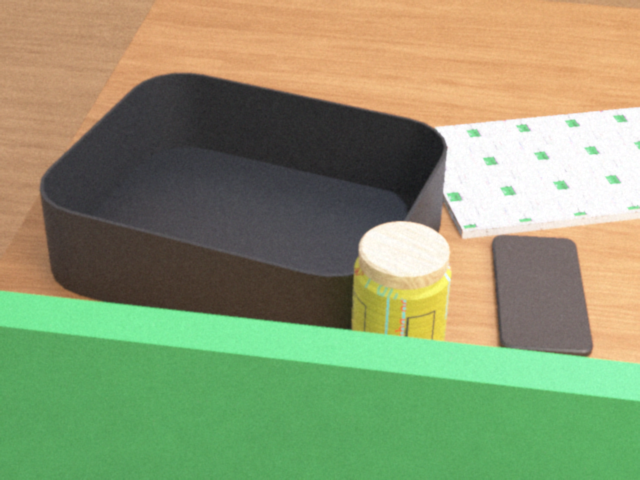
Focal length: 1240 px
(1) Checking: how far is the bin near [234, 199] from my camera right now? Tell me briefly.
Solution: 112.8 cm or so.
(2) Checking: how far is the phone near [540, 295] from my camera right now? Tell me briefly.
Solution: 101.5 cm or so.
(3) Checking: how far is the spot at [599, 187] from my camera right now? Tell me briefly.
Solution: 114.2 cm or so.
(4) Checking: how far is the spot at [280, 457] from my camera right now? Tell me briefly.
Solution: 48.0 cm or so.
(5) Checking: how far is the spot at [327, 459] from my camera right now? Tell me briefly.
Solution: 47.6 cm or so.
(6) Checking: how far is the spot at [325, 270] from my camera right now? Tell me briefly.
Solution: 104.5 cm or so.
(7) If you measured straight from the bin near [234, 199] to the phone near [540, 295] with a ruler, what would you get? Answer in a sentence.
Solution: That's roughly 29.4 cm.
